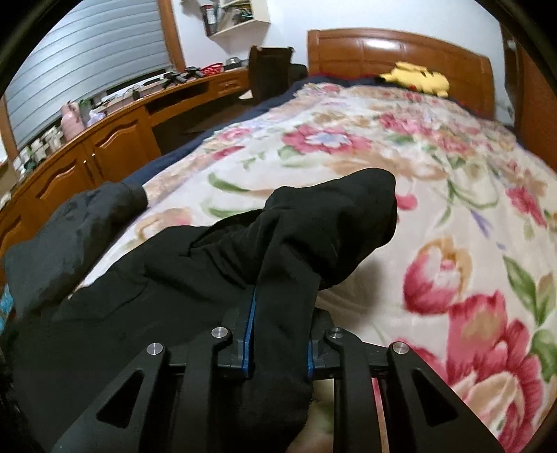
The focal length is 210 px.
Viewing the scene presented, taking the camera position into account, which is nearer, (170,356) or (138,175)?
(170,356)

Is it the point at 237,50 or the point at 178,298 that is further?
the point at 237,50

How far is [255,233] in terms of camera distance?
0.441ft

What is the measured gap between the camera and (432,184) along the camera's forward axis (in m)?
0.268

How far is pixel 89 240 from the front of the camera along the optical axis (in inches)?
9.07

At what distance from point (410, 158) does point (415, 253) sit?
10.41 inches

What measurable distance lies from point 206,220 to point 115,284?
0.137 metres

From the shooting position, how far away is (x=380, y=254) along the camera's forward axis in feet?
0.627

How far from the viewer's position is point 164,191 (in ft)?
1.215

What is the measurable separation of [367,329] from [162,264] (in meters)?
0.176

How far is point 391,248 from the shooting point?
0.637 ft

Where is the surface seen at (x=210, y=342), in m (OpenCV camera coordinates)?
(-0.024, 0.037, 0.069)

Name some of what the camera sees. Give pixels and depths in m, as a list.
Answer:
- wooden desk (114, 136): 0.762 m

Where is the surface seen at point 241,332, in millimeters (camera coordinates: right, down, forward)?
(-14, 37, 79)

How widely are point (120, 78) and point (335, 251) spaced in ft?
5.962

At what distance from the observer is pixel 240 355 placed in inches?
2.66

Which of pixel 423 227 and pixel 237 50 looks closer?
pixel 423 227

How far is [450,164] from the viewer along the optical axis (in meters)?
0.314
